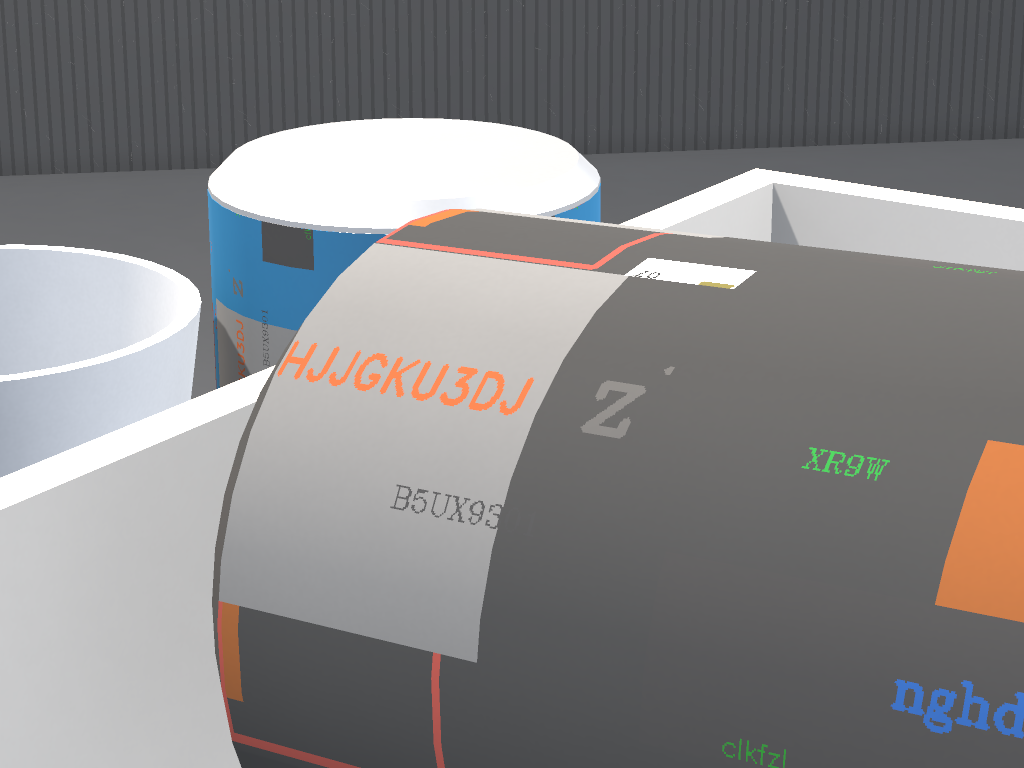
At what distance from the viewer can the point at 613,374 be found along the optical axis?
9.50 inches

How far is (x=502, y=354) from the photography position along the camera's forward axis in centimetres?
24.9

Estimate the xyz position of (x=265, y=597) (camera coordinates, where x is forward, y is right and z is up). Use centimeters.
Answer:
(25.4, -2.6, -2.2)

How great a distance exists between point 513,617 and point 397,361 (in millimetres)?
33

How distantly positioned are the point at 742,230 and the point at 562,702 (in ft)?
0.56

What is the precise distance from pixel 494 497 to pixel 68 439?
18.6cm

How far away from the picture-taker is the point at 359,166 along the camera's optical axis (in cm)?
45.2

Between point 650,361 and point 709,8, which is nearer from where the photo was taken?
point 650,361

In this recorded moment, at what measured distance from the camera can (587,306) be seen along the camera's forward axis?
9.86 inches

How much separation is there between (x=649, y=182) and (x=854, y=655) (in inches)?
137.14

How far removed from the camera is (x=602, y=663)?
23.1 centimetres

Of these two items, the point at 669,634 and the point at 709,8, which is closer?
the point at 669,634

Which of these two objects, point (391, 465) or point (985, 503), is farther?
point (391, 465)

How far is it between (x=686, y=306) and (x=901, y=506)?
3.7 centimetres

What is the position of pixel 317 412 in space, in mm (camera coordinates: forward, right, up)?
(255, -20, -3)

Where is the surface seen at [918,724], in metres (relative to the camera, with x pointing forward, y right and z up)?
(0.213, 0.036, -0.030)

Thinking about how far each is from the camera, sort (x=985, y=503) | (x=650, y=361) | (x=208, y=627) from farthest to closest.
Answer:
(x=208, y=627), (x=650, y=361), (x=985, y=503)

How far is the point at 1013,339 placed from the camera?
0.23 metres

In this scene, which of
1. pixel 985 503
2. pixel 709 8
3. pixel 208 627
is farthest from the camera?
pixel 709 8

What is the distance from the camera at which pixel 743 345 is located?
0.24 m

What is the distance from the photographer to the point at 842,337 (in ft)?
0.77

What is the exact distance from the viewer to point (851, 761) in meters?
0.22
